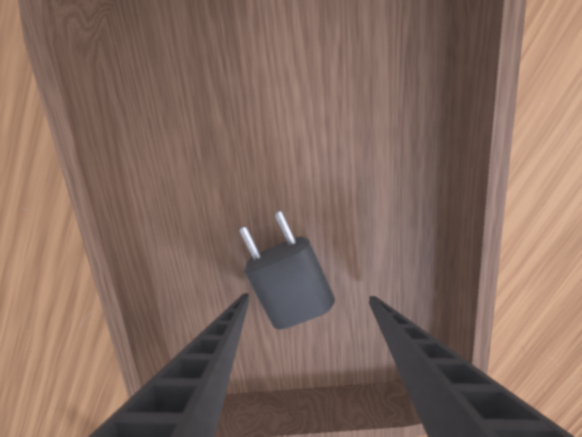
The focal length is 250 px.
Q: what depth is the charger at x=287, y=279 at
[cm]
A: The depth is 11.5 cm.
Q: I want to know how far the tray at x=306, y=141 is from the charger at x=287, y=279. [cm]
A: About 6.7 cm apart.
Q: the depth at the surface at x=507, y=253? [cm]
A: Roughly 13.7 cm.
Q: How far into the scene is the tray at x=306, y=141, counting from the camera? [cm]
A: 12.1 cm.
